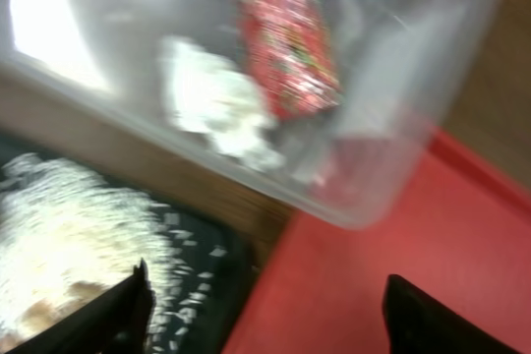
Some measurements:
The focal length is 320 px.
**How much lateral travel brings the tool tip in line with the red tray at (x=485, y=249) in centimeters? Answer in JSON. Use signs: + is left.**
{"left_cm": -19.4}

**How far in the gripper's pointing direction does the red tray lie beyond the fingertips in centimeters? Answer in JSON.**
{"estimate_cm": 15.6}

